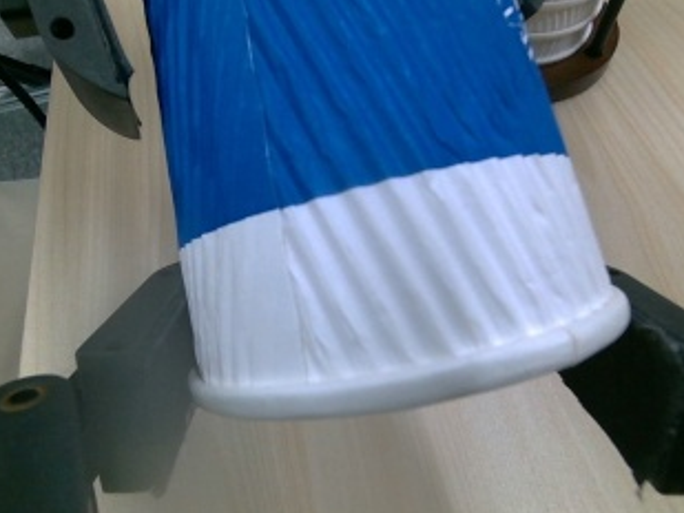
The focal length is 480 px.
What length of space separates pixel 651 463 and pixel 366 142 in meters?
0.065

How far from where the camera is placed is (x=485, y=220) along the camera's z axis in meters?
0.070

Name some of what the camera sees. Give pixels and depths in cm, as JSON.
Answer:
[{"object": "cup", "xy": [368, 158], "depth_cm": 6.9}]

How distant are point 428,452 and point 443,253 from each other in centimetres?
12.0

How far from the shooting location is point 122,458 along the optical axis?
70 millimetres

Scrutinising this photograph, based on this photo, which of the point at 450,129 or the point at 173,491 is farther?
the point at 173,491

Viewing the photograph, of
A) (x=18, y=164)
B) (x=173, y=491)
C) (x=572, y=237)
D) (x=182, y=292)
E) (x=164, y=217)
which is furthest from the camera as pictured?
(x=18, y=164)

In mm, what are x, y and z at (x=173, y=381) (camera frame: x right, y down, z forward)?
(-26, 20, 75)

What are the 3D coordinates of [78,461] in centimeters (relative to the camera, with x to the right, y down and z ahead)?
(-3.0, 2.3, 5.4)

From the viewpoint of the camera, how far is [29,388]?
0.212 feet

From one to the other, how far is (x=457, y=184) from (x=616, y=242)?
0.165 meters

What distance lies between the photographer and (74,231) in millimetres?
223

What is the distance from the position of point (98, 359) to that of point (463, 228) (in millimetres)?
55

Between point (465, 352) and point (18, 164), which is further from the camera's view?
point (18, 164)

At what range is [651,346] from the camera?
0.070 meters

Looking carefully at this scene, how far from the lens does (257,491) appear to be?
0.536 ft

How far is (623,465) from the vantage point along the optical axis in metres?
0.160

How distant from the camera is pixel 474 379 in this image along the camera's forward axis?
0.225ft
